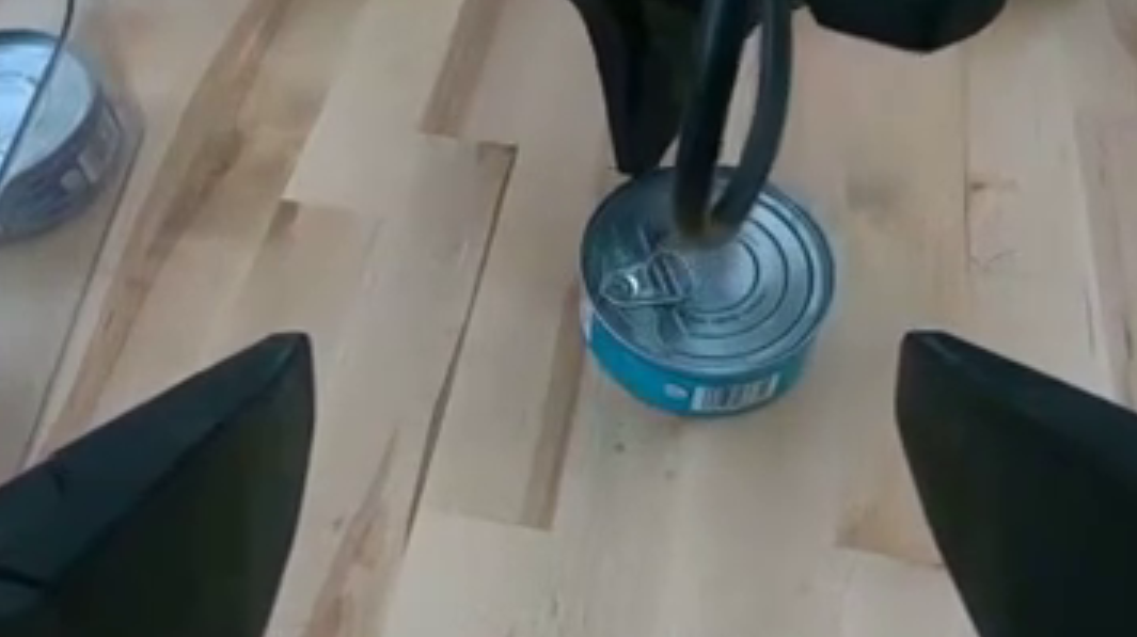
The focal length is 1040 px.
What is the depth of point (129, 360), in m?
0.37
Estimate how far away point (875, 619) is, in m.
0.30
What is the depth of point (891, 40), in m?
0.27
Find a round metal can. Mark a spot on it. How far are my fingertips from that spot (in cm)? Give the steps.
Where the fingertips would meet: pixel (615, 370), depth ≈ 11.0 cm
Round metal can: pixel (696, 312), depth ≈ 33.9 cm
Forward = object depth − fingertip depth = 33.9 − 11.0 = 22.9 cm
Right of the fingertips ≈ 4.8 cm
Down from the fingertips ≈ 2.1 cm
Distance = √(forward² + right² + down²) = √(22.9² + 4.8² + 2.1²) = 23.5 cm
